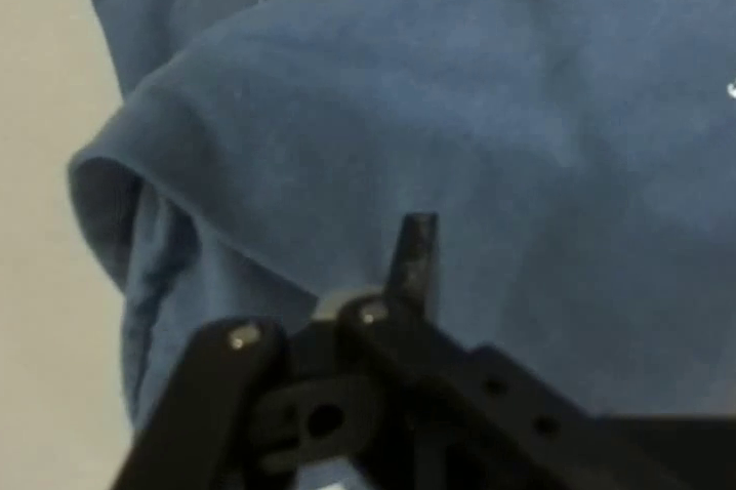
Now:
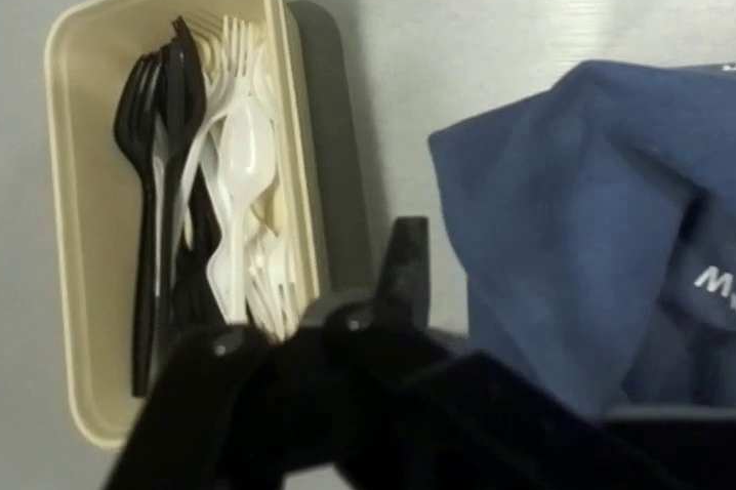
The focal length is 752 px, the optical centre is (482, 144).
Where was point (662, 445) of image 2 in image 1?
on the gripper
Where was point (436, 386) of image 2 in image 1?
on the gripper
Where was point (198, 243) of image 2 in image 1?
out of view
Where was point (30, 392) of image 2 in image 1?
out of view
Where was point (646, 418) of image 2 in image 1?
on the gripper
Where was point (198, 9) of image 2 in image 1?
out of view
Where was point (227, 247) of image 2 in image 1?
out of view
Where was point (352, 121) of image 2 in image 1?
out of view
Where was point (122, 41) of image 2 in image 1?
out of view
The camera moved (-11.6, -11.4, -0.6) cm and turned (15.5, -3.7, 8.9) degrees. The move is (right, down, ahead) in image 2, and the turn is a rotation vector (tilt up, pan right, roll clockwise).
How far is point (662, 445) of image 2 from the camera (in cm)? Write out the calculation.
In image 1: it moves with the camera, so can't triangulate
Estimated depth ≈ 8.9 cm
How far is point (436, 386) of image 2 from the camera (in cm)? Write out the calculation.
In image 1: it moves with the camera, so can't triangulate
Estimated depth ≈ 9.2 cm
